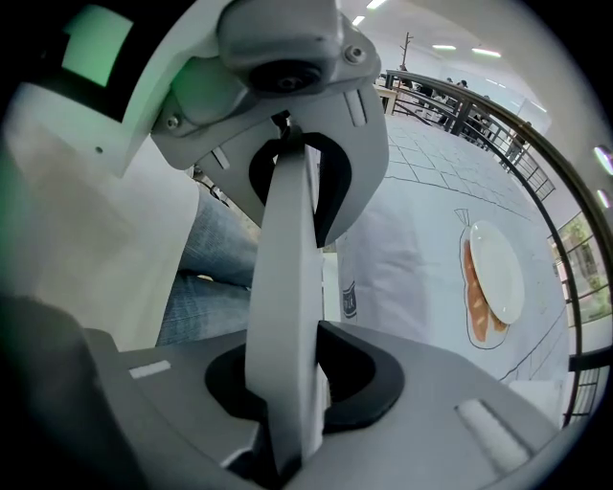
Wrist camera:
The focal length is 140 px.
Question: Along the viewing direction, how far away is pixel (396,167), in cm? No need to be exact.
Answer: 20

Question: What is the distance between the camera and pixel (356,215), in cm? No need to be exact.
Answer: 9

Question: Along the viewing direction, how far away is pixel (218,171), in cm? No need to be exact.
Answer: 7

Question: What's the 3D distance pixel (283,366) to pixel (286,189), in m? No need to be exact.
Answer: 0.08

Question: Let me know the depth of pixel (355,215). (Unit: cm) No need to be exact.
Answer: 9

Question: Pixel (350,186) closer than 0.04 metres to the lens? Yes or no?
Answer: no

